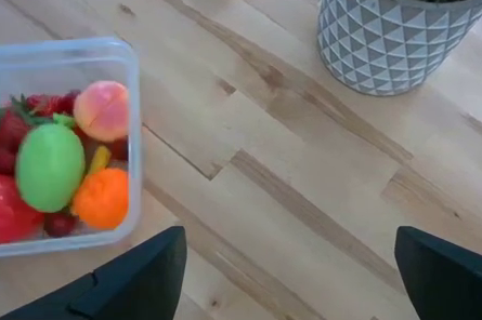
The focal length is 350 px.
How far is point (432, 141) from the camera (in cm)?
34.7
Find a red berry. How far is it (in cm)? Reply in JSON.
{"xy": [59, 221], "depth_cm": 28.7}
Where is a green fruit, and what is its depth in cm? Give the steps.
Position in the image: (51, 151)
Endpoints: (41, 211), (59, 124)
Span in the image = √((59 - 41)² + (211 - 124)²) = 89 px
True span ≈ 6.9 cm
Depth = focal length × true span / span in the image = 350 × 6.9 / 89 = 27.1 cm
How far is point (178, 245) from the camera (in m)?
0.10
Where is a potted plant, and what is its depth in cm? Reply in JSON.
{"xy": [391, 29], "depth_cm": 26.8}
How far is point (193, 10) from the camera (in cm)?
38.0
